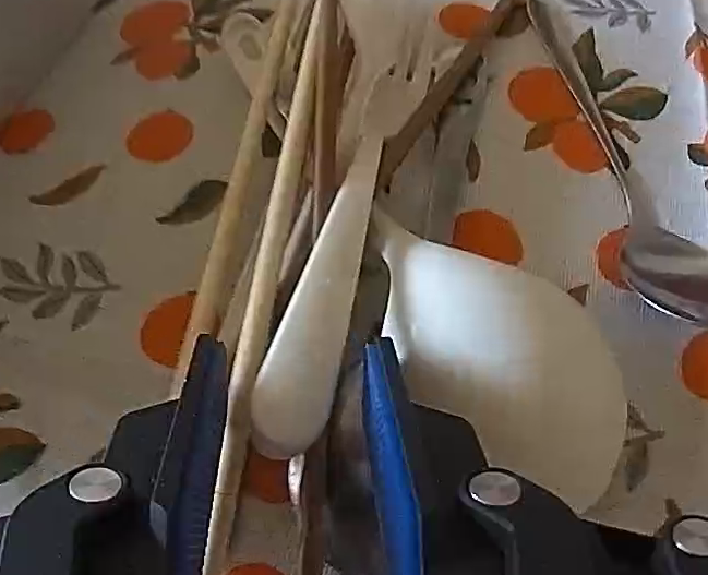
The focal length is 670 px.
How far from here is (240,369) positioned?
0.428 feet

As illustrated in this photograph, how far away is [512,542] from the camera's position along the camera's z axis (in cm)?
7.2

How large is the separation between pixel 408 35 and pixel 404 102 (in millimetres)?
28

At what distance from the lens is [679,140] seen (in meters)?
0.193

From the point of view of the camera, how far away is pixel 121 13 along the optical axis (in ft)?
0.750

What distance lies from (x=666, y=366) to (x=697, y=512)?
38 millimetres

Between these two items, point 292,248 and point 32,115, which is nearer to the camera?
point 292,248

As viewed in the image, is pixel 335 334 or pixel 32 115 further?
pixel 32 115

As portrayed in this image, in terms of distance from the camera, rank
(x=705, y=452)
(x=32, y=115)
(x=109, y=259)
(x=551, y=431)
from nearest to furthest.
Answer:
1. (x=551, y=431)
2. (x=705, y=452)
3. (x=109, y=259)
4. (x=32, y=115)

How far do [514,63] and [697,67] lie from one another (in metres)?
0.071

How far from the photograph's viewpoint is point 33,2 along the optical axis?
19.1cm

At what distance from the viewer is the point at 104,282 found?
6.70 inches

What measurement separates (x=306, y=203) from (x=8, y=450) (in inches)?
3.74

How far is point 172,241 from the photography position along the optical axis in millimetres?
176

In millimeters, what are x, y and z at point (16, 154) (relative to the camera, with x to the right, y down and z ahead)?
(-108, -41, 193)

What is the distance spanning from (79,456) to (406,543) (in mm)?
98

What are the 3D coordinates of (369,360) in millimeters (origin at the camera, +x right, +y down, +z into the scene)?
(3, 12, 113)

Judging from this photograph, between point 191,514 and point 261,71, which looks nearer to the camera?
point 191,514

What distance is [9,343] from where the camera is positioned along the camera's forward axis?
0.526ft

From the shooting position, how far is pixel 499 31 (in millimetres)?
219

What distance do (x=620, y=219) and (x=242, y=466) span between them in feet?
0.393

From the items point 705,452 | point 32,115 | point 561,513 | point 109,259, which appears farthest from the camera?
point 32,115

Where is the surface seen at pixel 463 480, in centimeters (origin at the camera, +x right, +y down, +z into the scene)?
(1.4, 2.5, 8.4)
